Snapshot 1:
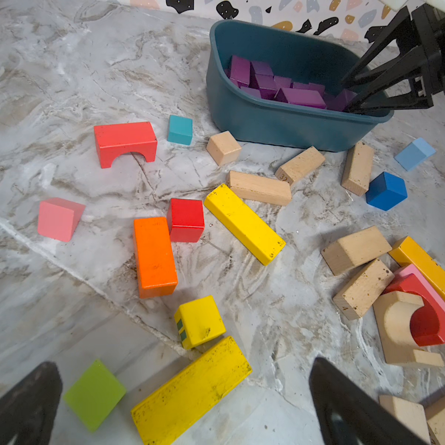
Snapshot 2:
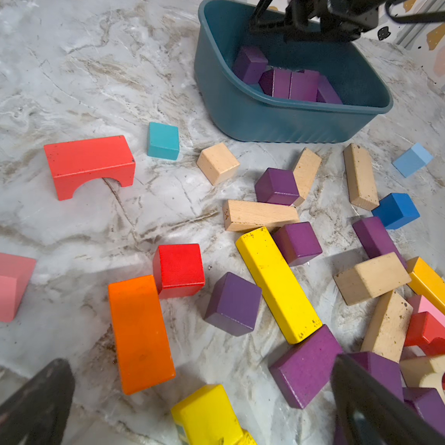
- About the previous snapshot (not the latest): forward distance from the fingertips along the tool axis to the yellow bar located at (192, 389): 0.047 m
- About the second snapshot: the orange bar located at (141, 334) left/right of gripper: left
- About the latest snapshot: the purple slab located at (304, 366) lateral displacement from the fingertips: 0.073 m to the right
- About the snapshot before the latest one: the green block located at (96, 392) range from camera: 0.166 m
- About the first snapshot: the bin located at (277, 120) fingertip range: 0.282 m
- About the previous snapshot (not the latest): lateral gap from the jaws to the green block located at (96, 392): 0.060 m to the left
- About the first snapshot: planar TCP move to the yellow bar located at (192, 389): 0.004 m to the right, then 0.084 m down
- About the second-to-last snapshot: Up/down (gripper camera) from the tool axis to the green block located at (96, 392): down
